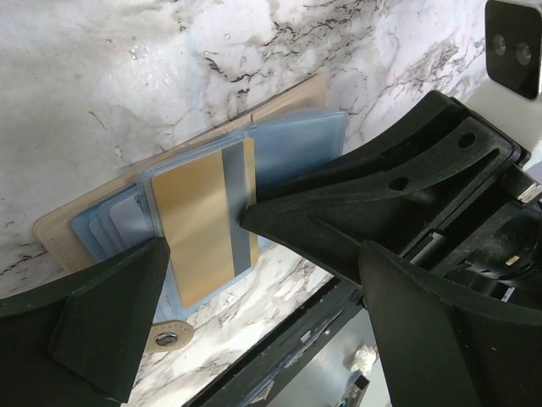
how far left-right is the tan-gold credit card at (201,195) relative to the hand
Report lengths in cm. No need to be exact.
3 left
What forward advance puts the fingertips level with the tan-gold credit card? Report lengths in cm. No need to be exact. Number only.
2
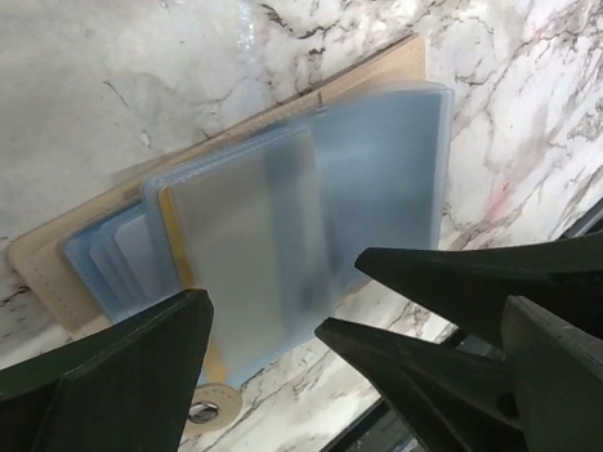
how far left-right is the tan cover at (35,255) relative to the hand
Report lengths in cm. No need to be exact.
8 left
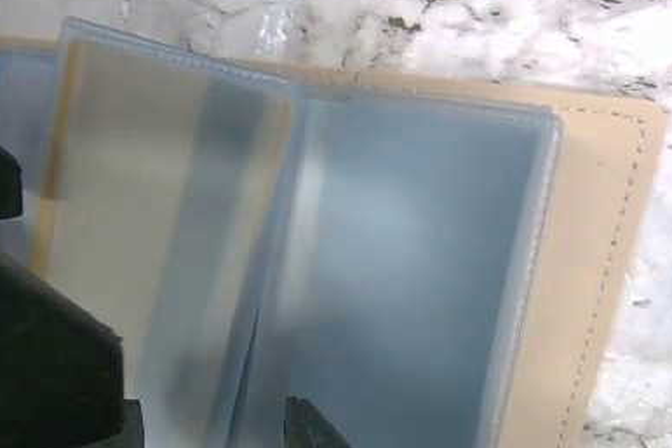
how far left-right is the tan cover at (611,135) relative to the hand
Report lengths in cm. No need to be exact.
8 right
